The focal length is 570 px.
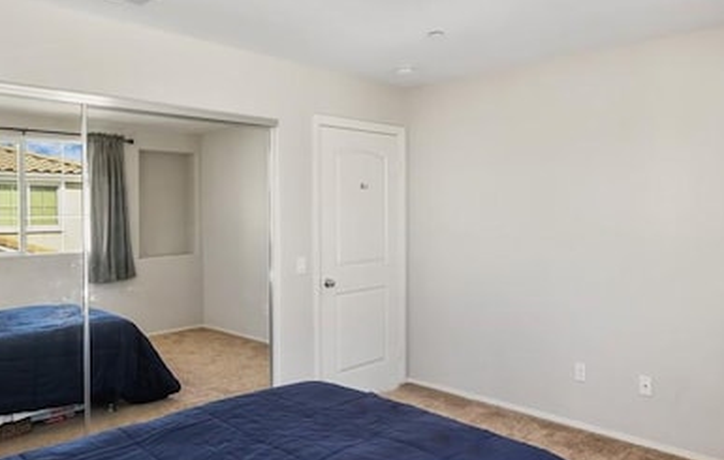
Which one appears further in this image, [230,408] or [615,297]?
[615,297]

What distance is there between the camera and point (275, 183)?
3.74 m

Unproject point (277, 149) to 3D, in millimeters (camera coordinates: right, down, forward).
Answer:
(-542, -524, 3745)

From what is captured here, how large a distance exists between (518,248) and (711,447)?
1.61 m

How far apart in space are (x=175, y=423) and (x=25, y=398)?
1.21 metres

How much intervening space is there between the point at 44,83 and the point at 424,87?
2.64 meters

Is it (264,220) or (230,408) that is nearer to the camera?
(230,408)

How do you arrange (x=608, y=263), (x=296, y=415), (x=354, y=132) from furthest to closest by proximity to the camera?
1. (x=354, y=132)
2. (x=608, y=263)
3. (x=296, y=415)

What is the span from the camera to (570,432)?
3.58 meters

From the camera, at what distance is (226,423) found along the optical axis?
2160mm

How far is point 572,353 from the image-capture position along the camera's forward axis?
3668 millimetres

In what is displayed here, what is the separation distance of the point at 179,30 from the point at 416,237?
232 cm

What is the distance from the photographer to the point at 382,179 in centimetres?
444

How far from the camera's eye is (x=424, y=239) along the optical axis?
4.55 metres

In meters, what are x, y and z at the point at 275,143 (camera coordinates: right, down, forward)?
(-0.55, -0.56, 3.75)

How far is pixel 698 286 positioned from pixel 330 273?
91.2 inches

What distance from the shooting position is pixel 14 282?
2.84m

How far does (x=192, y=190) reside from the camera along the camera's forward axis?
337 cm

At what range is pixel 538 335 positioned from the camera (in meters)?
3.84

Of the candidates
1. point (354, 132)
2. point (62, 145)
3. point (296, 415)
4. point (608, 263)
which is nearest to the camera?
point (296, 415)

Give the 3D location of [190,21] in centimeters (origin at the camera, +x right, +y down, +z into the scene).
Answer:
(-89, -110, 305)

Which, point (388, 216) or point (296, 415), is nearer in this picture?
point (296, 415)

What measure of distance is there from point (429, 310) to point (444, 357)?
38cm
